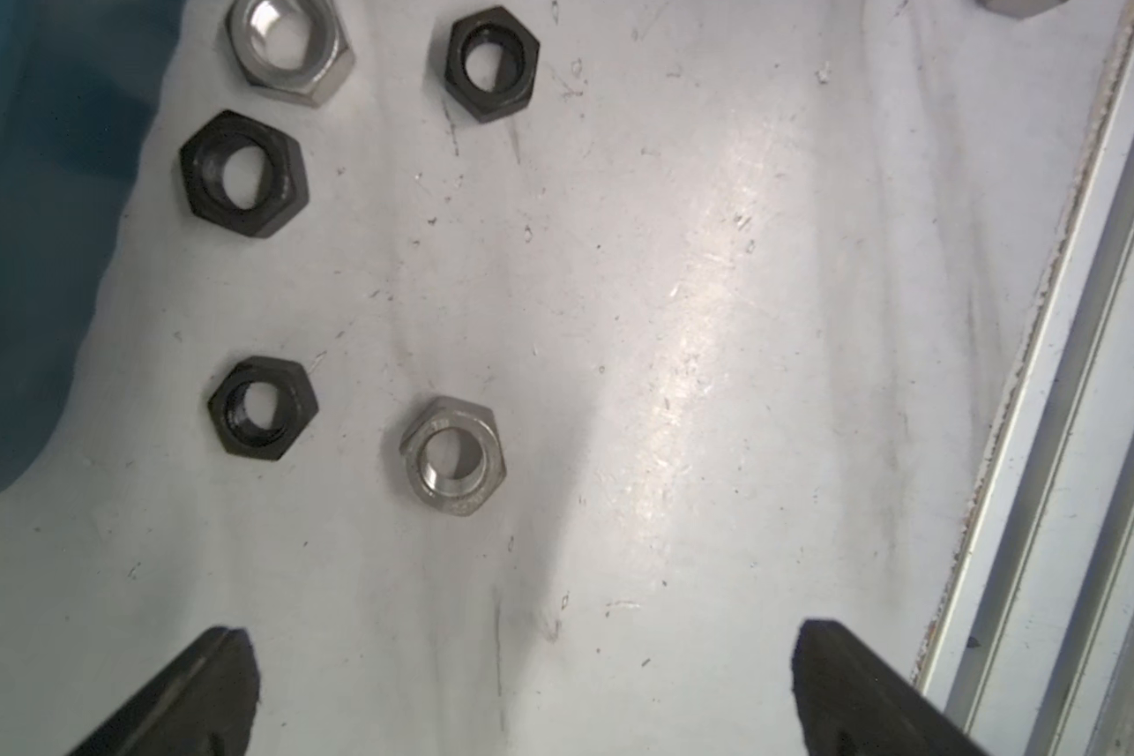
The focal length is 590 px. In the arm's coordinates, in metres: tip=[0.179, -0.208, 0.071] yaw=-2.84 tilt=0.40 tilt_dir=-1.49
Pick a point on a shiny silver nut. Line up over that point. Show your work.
Shiny silver nut: at (451, 445)
Spot straight below the gripper: (479, 509)
Error right in the picture ≈ -0.006 m
Error up in the picture ≈ 0.013 m
Picture right, in the arm's axes = (cos(yaw), sin(yaw)) = (cos(-2.84), sin(-2.84)) = (-0.955, -0.297)
Picture up, in the arm's axes = (-sin(yaw), cos(yaw)) = (0.297, -0.955)
Move = error right · picture right + error up · picture up = -0.006 · (-0.955, -0.297) + 0.013 · (0.297, -0.955) = (0.010, -0.011) m
Target = tip + move = (0.179, -0.208) + (0.010, -0.011) = (0.189, -0.219) m
Distance to move = √(0.010² + (-0.011)²) = 0.015 m
Already lined up (within 0.02 m)? 0.015 < 0.02, so yes
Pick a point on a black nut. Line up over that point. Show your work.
Black nut: at (227, 133)
Spot straight below the gripper: (479, 509)
Error right in the picture ≈ -0.055 m
Error up in the picture ≈ 0.083 m
Picture right, in the arm's axes = (cos(yaw), sin(yaw)) = (cos(-2.84), sin(-2.84)) = (-0.955, -0.297)
Picture up, in the arm's axes = (-sin(yaw), cos(yaw)) = (0.297, -0.955)
Move = error right · picture right + error up · picture up = -0.055 · (-0.955, -0.297) + 0.083 · (0.297, -0.955) = (0.077, -0.063) m
Target = tip + move = (0.179, -0.208) + (0.077, -0.063) = (0.256, -0.271) m
Distance to move = √(0.077² + (-0.063)²) = 0.099 m
Already lined up (within 0.02 m)? 0.099 ≥ 0.02, so no
